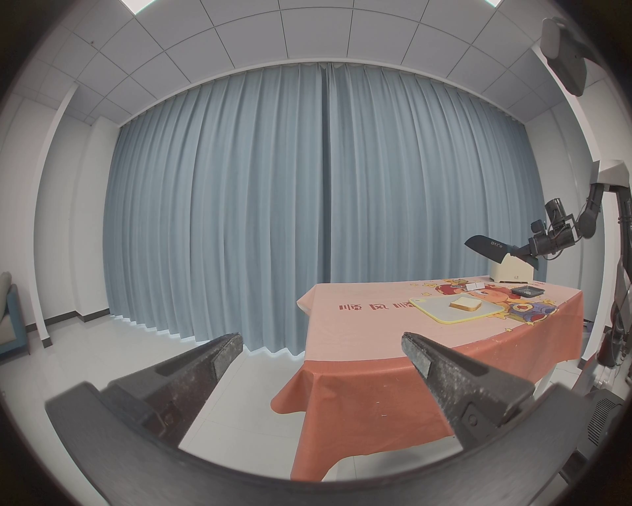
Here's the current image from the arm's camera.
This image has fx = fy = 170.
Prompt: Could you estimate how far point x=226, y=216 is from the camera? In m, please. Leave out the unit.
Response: 1.308

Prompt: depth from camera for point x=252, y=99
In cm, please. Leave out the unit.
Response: 124.9

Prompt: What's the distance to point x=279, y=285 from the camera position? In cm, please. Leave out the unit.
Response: 131.9

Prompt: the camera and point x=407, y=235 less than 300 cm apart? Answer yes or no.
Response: Yes.

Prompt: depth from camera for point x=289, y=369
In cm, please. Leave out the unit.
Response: 117.3

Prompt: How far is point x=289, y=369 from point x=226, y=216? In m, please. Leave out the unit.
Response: 1.331

